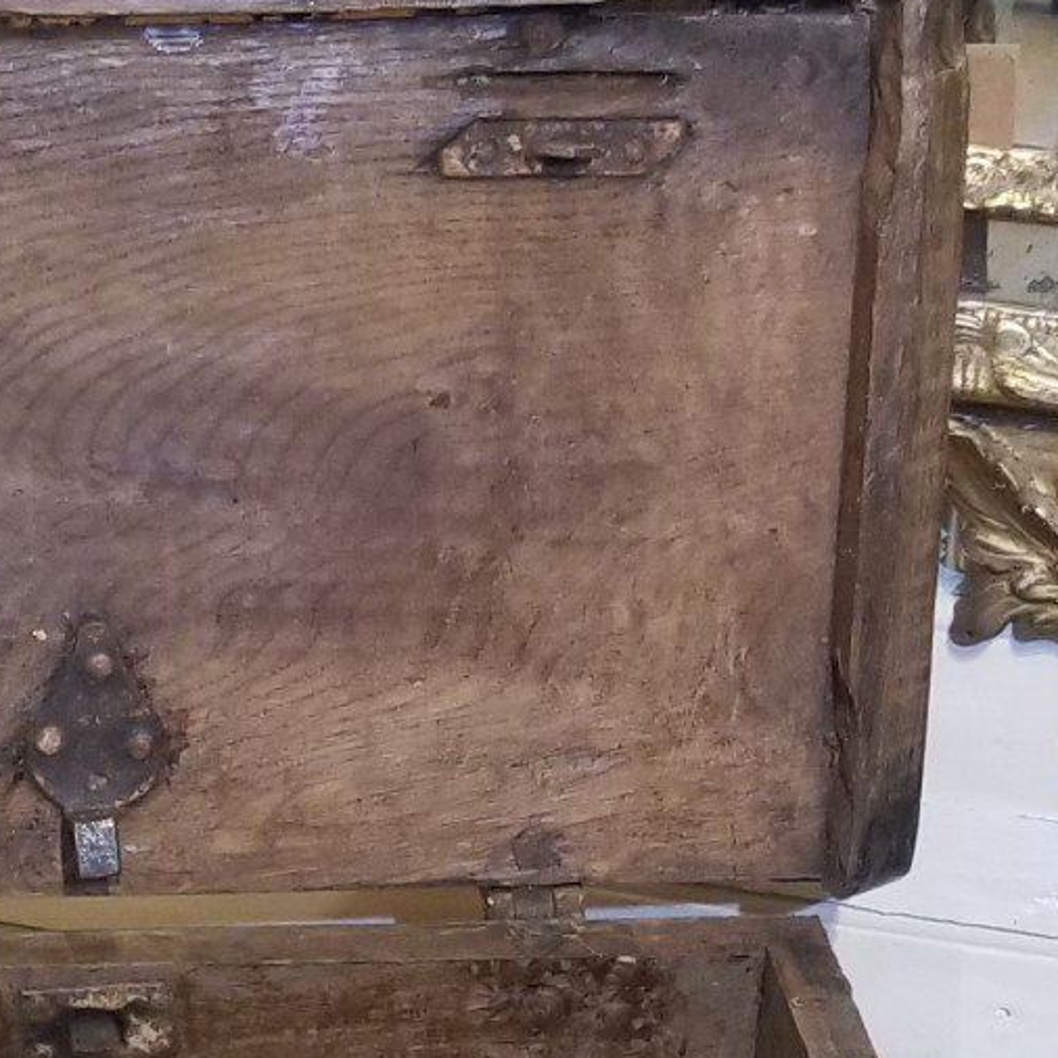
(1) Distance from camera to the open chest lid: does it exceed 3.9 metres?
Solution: No.
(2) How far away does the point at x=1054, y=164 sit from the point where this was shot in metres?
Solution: About 1.64 metres.
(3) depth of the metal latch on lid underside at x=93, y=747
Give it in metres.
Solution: About 1.63 metres.
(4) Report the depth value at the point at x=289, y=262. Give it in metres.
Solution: About 1.57 metres.
